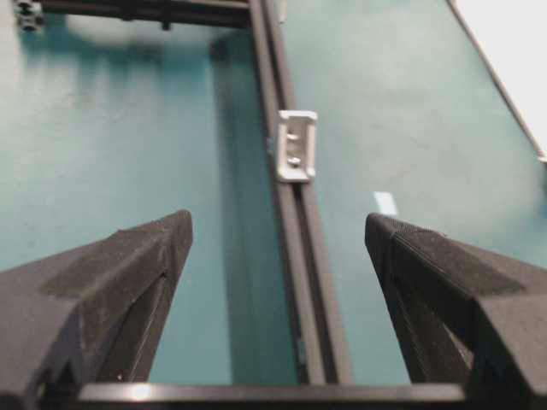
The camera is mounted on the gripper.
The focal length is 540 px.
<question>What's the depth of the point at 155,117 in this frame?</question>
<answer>35.7 centimeters</answer>
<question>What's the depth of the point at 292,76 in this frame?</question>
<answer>41.2 centimeters</answer>
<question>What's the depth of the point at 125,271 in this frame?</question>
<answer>11.0 centimeters</answer>
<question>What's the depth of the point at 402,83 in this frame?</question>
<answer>42.8 centimeters</answer>
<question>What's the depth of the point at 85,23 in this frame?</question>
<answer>41.1 centimeters</answer>
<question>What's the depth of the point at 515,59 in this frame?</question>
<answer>47.4 centimeters</answer>
